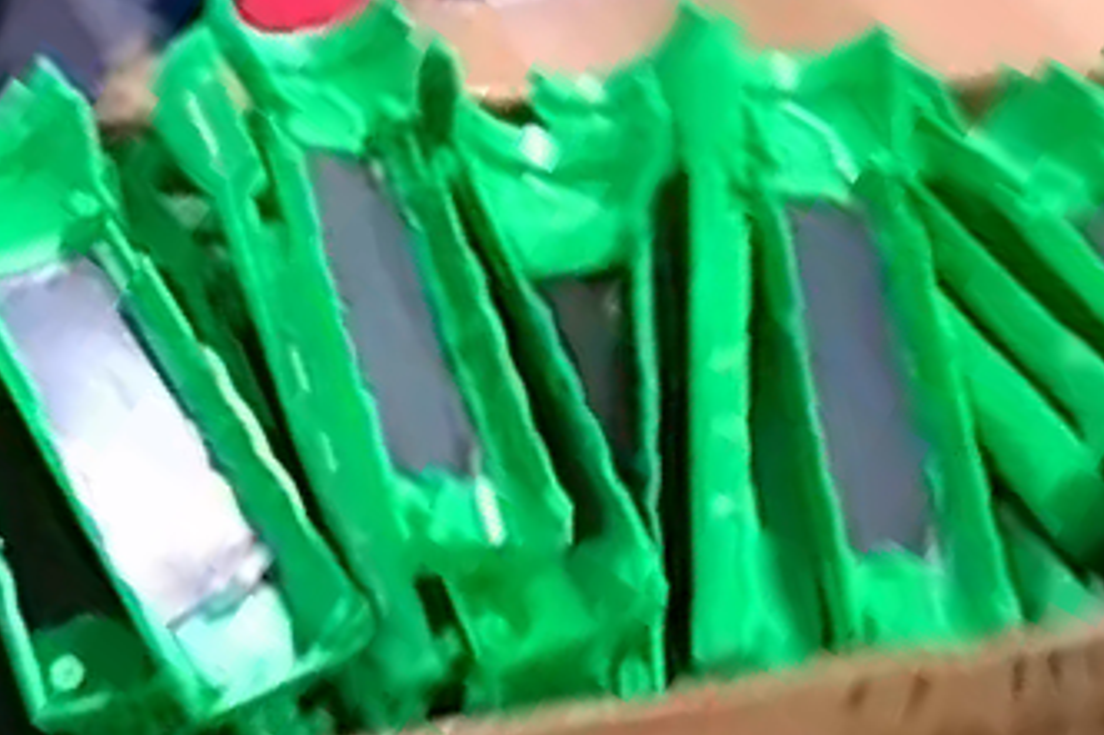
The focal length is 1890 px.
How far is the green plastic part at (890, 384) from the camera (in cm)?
44.3
